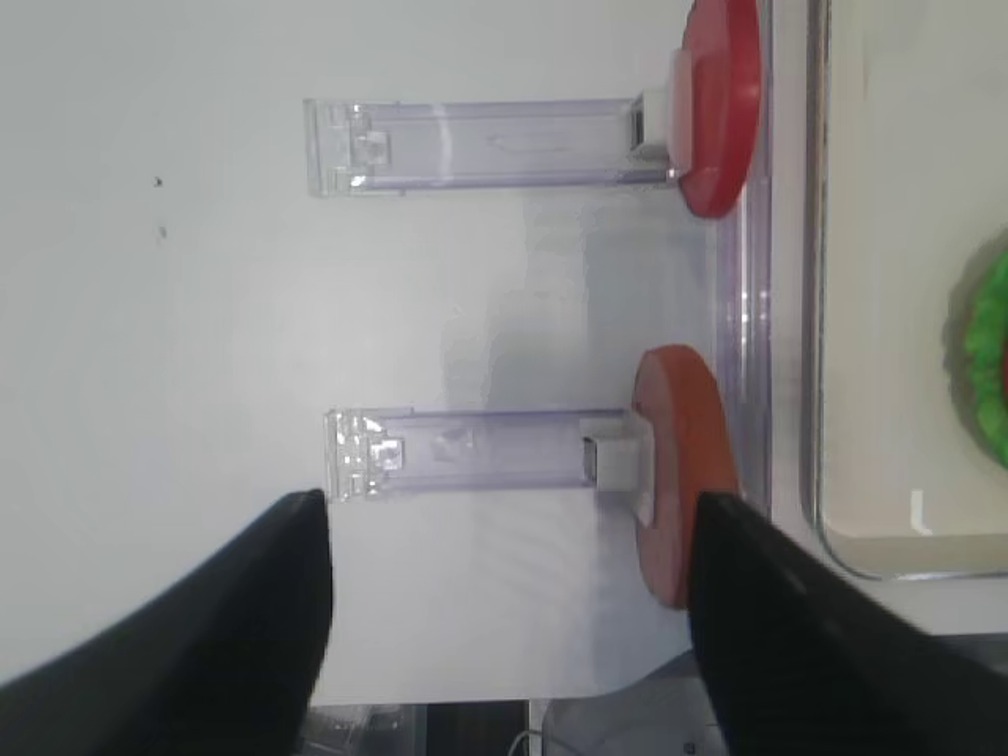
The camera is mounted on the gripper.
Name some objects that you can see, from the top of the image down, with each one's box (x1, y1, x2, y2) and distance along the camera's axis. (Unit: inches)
beige plastic tray: [806, 0, 1008, 578], 12.6 in
clear plastic slider with red disc: [304, 0, 762, 217], 10.5 in

